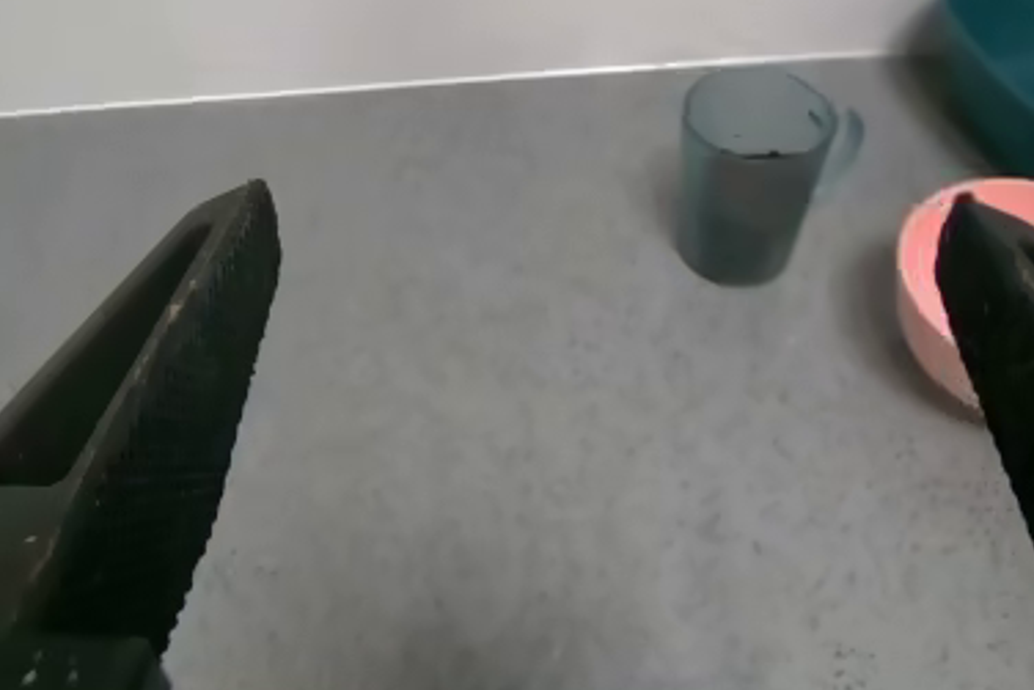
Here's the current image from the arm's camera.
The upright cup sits 477 millimetres from the camera.
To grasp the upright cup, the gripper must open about 81 millimetres.
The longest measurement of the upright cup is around 127 millimetres.
